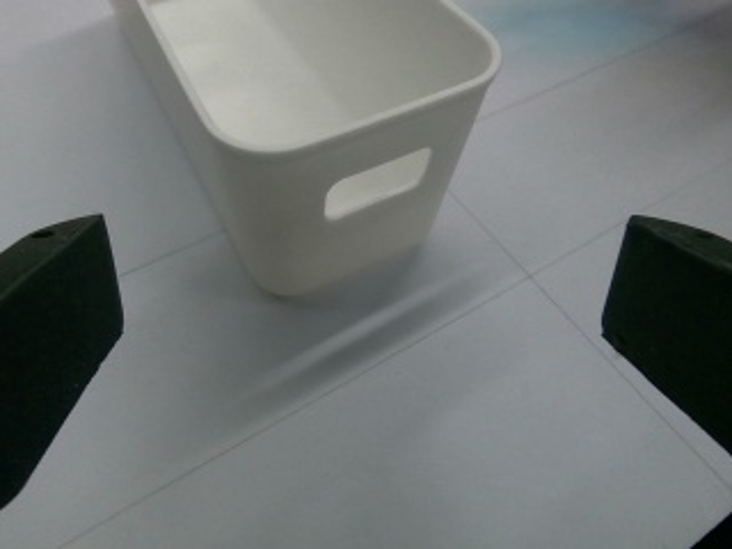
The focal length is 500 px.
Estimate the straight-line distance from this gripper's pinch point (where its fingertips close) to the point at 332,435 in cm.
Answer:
10.1

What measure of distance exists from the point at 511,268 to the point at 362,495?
0.12 m

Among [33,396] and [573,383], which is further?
[573,383]

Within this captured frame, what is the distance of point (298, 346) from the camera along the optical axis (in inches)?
7.98

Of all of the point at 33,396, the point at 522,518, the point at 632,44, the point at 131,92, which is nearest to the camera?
the point at 33,396

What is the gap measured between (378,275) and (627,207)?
0.13 metres

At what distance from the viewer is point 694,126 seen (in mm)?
292

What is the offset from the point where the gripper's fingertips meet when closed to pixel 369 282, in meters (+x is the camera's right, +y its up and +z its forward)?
(0.004, -0.008, 0.114)

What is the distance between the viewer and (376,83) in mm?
237

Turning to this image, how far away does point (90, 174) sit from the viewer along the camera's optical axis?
24.4 centimetres

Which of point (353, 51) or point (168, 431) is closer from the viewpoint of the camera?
point (168, 431)

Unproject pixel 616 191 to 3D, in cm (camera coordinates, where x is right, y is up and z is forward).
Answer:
(12.7, 4.2, 26.2)

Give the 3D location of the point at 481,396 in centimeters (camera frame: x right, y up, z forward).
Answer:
(4.5, -4.8, 19.8)

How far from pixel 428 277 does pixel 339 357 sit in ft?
0.18

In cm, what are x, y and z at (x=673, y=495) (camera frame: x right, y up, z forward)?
(10.9, -7.9, 18.4)

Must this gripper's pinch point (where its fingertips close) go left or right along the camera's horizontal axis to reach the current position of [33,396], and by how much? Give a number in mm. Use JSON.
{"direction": "left", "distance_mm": 42}

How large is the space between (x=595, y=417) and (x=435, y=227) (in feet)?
0.34

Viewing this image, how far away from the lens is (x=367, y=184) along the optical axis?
24.6cm

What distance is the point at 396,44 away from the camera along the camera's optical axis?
20.9 centimetres

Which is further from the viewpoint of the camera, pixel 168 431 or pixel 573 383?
pixel 573 383

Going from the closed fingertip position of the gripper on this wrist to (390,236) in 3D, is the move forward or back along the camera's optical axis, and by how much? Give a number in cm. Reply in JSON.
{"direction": "forward", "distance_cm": 9.9}

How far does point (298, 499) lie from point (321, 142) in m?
0.12

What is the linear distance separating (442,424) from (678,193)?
0.585 ft

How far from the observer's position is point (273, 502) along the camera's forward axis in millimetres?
171

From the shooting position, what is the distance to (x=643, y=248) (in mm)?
84

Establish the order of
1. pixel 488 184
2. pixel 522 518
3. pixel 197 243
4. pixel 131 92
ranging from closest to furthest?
pixel 522 518
pixel 197 243
pixel 488 184
pixel 131 92

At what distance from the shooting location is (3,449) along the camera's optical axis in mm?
59
